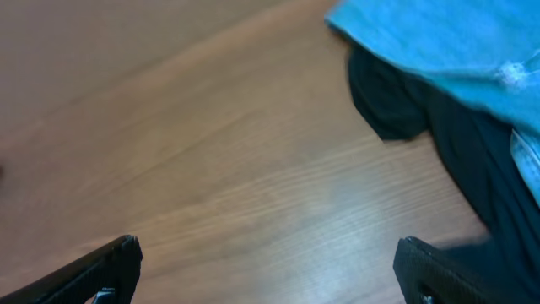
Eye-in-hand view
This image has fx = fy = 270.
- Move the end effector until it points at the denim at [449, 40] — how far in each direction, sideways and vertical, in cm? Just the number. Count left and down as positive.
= -22, -6
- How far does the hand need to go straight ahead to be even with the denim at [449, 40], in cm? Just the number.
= 28
